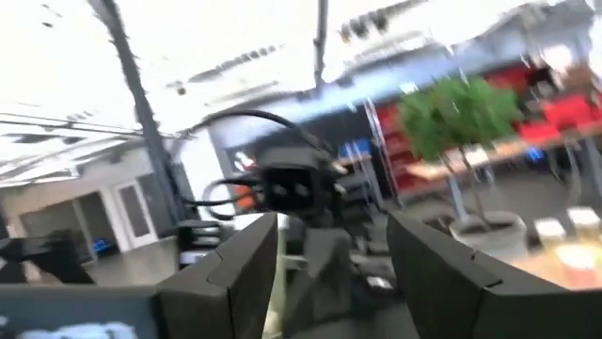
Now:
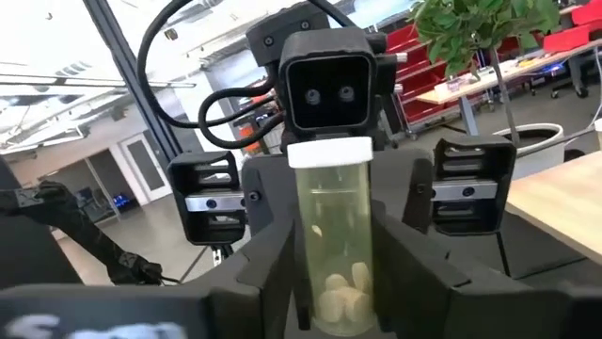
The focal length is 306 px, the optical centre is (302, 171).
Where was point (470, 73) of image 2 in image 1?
[456, 152]
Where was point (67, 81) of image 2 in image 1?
[75, 125]
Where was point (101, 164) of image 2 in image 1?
[88, 206]
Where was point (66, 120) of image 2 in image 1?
[63, 159]
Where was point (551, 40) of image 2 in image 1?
[528, 128]
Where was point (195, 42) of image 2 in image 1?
[201, 100]
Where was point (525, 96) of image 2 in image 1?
[508, 175]
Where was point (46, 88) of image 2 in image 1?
[53, 130]
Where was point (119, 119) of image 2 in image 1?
[116, 163]
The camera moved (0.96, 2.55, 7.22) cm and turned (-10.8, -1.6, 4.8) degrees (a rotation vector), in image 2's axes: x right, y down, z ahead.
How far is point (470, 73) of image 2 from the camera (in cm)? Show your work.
Match in image 1: (456, 152)
Lens distortion: small
Without the rotation = (456, 152) rotated by (10.8, 1.6, -4.8) degrees = (468, 78)
Parallax in y = 78 - 73 = 5 px, too small to triangulate
Estimated depth ≈ 272.5 cm
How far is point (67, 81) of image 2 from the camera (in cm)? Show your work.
Match in image 1: (75, 125)
Lens distortion: small
Without the rotation = (75, 125) rotated by (10.8, 1.6, -4.8) degrees = (74, 85)
Parallax in x = 74 - 67 = 7 px, too small to triangulate
Estimated depth ≈ 388.3 cm
